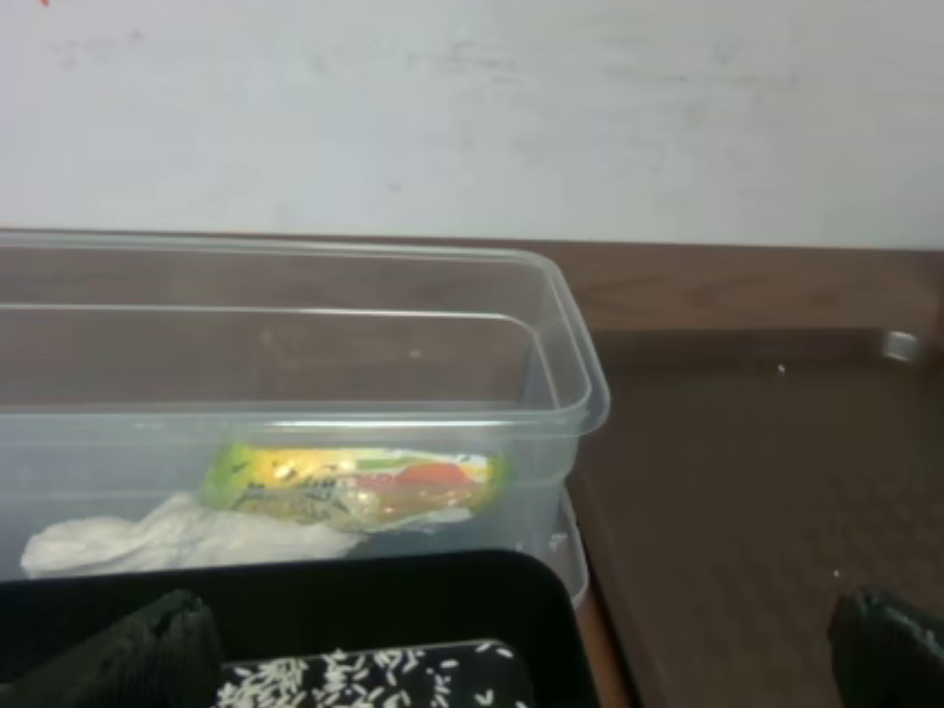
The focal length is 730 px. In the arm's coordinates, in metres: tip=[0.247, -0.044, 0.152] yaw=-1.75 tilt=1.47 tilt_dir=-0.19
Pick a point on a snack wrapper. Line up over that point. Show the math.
Snack wrapper: pixel (348, 489)
Going straight down, the gripper lands: below the picture
Offset right in the picture ~ -0.057 m
Offset up in the picture ~ 0.171 m
Picture right, in the arm's axes = (cos(yaw), sin(yaw)) = (cos(-1.75), sin(-1.75)) = (-0.178, -0.984)
Picture up, in the arm's axes = (-sin(yaw), cos(yaw)) = (0.984, -0.178)
Move = offset right * picture right + offset up * picture up = -0.057 * (-0.178, -0.984) + 0.171 * (0.984, -0.178) = (0.178, 0.026) m
New position = tip + move = (0.247, -0.044) + (0.178, 0.026) = (0.425, -0.018) m
Length of the move = sqrt(0.178**2 + 0.026**2) = 0.180 m
Already lined up (within 0.02 m)? 0.180 >= 0.02, so no
